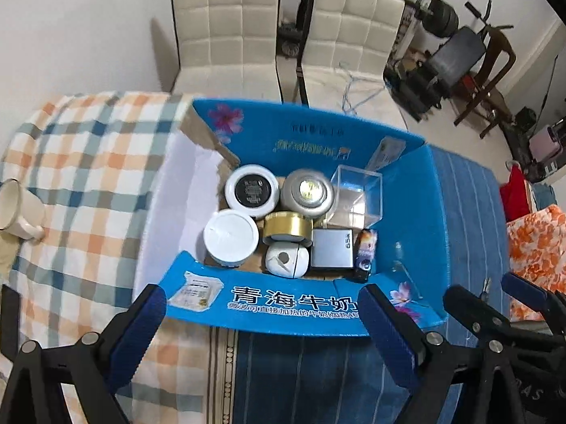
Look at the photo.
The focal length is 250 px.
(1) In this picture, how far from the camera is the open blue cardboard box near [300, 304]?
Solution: Depth: 26.0 cm.
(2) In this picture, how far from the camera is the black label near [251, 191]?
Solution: Depth: 33.3 cm.
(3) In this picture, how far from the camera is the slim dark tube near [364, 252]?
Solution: Depth: 31.9 cm.
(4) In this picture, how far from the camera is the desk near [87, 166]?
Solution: Depth: 36.4 cm.
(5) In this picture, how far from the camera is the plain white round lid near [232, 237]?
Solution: Depth: 30.0 cm.
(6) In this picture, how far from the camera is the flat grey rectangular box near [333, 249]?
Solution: Depth: 31.1 cm.
